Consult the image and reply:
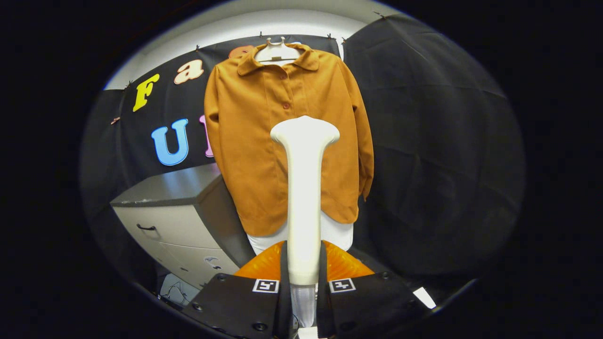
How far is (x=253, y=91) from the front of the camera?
0.319 metres

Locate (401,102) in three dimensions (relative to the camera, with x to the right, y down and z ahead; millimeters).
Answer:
(470, -410, 559)

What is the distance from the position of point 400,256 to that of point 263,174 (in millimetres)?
950

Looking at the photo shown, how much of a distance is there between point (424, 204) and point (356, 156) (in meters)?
0.497

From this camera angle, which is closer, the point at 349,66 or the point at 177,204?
the point at 177,204

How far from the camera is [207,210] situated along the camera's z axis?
0.254m

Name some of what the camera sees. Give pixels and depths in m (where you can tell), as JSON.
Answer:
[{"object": "garment steamer", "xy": [304, 188], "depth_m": 0.130}, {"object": "pale hanger", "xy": [277, 51]}, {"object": "brown shirt", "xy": [259, 138], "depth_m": 0.356}, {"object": "grey drawer cabinet", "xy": [179, 212], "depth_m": 0.226}]

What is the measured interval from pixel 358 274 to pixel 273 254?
67 mm

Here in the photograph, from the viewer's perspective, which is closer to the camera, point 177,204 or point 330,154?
point 177,204

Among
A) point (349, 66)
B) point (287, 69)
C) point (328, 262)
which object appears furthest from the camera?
point (349, 66)

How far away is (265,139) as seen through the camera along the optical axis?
0.359 meters

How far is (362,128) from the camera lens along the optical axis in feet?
1.299

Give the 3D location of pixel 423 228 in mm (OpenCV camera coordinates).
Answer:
(586, 300, 553)

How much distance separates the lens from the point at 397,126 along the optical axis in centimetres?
63.5

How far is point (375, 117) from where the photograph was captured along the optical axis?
0.761 m

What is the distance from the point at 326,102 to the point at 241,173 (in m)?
0.297

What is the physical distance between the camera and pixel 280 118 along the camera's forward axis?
34.9 centimetres

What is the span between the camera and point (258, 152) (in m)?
0.363
